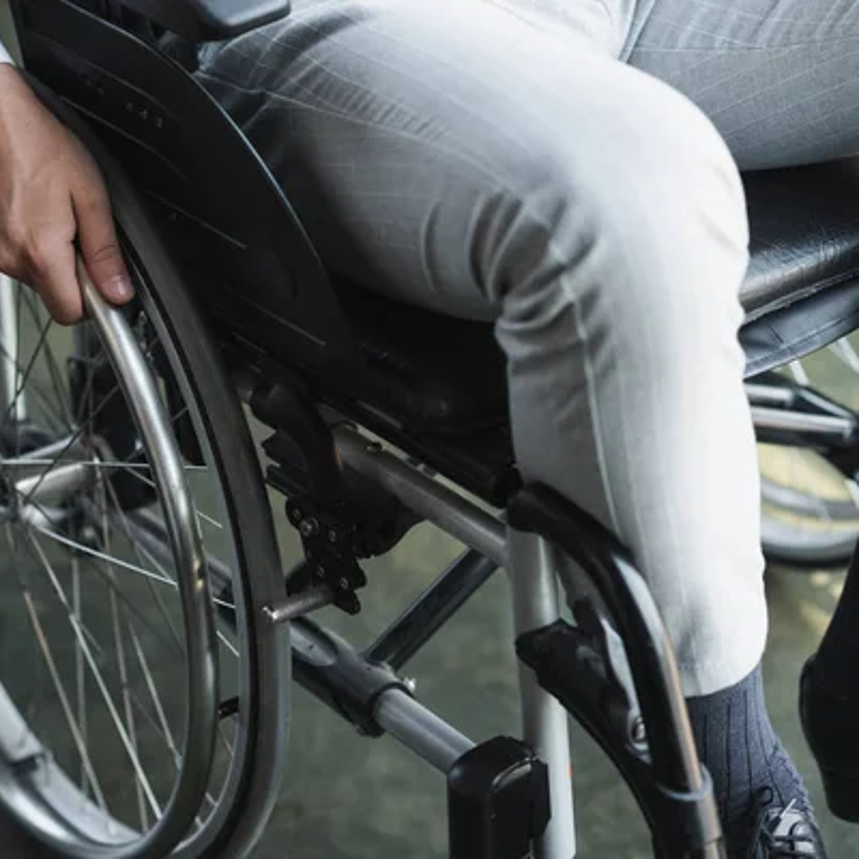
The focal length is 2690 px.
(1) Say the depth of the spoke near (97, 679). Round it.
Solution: 2.1 metres.
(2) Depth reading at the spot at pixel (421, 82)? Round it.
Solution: Depth: 1.5 metres.
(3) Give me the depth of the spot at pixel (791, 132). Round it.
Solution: It's 1.6 metres away.
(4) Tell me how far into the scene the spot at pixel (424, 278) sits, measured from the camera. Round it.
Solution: Roughly 1.5 metres.
